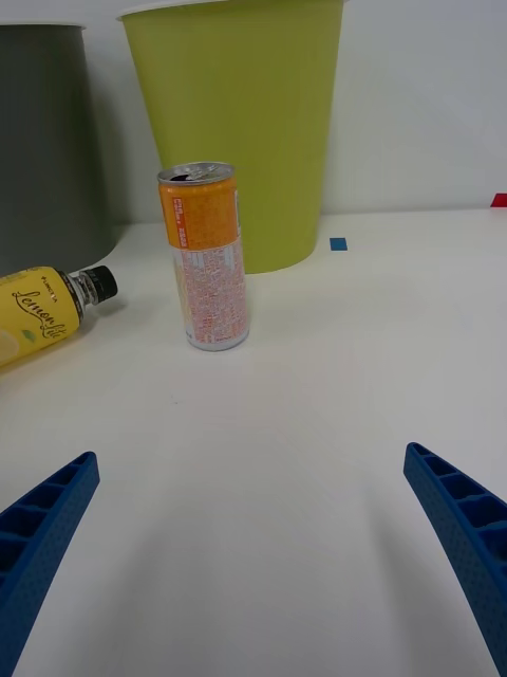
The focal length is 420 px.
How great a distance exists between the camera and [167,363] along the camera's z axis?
1.066 ft

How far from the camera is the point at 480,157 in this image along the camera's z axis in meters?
0.527

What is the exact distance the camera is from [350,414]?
26.8 centimetres

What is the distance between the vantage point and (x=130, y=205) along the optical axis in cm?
58.9

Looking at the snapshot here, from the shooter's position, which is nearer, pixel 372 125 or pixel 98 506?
pixel 98 506

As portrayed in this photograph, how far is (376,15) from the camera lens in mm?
447

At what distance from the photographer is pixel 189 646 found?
168 millimetres

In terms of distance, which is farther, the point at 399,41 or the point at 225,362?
the point at 399,41

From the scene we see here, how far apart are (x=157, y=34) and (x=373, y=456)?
0.345 meters

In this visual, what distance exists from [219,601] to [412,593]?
0.277 ft

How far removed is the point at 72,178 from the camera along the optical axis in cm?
43.8

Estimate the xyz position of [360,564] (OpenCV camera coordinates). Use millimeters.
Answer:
(50, 104, 190)

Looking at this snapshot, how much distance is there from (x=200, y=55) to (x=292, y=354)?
0.795ft

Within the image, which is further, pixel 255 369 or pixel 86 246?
pixel 86 246

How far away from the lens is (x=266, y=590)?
184 mm

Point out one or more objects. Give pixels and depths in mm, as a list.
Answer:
- light green bin (245, 116): 345 mm
- orange can (207, 257): 283 mm

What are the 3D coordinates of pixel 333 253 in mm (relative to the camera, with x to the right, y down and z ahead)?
(92, -98, 472)

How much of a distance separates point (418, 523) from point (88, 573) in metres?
0.162
